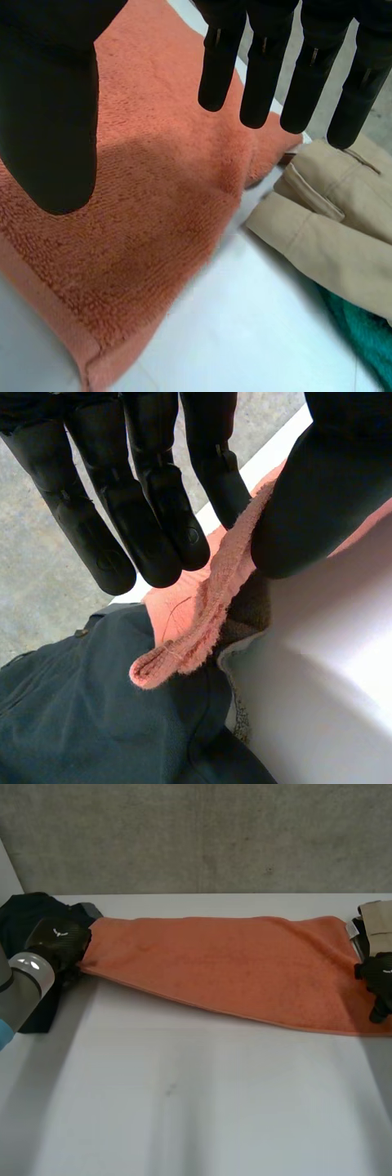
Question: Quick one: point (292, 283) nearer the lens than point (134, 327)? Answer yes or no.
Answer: No

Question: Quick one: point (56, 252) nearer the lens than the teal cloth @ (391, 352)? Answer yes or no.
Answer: Yes

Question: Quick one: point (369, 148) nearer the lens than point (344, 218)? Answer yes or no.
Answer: No

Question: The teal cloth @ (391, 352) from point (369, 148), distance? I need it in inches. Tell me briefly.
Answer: ~7.1 in

